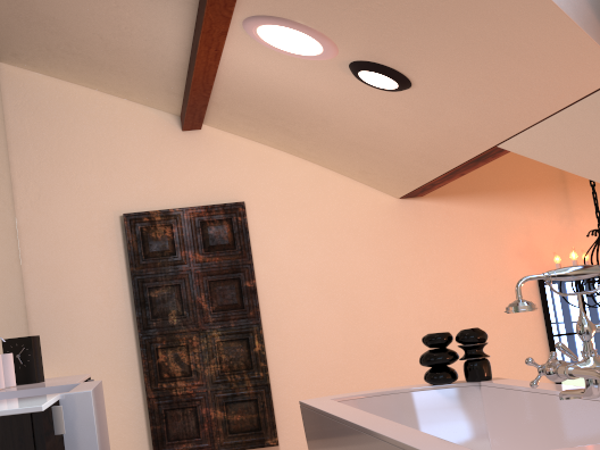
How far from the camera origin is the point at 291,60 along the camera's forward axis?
3.91 meters

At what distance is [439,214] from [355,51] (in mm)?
2081

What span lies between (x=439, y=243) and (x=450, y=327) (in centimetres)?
45

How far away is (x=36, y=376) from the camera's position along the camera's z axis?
3.35 meters

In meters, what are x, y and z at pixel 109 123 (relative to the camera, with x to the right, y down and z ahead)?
(-1.02, -0.54, 5.32)

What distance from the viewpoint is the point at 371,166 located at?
200 inches

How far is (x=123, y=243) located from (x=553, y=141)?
8.06 feet

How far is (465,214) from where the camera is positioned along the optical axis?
5546 mm

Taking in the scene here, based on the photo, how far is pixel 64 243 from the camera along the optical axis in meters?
5.19

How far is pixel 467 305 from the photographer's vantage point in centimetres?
548

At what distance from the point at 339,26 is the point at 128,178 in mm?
2187

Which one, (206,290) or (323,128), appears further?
(206,290)

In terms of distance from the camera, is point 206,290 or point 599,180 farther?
point 206,290

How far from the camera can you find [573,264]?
510 cm

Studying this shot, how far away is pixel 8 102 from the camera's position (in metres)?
5.26

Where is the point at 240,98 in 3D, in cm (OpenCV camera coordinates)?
(-28, -59, 467)

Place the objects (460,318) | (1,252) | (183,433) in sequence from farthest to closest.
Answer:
(460,318)
(183,433)
(1,252)

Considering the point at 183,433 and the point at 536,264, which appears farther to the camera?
the point at 536,264

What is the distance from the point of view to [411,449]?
230cm

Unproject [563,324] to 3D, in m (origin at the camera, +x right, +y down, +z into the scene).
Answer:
(1.41, 0.54, 5.55)

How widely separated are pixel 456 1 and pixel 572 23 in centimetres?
33

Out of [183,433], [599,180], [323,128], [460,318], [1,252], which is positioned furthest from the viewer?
[460,318]

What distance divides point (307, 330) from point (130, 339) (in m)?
0.93
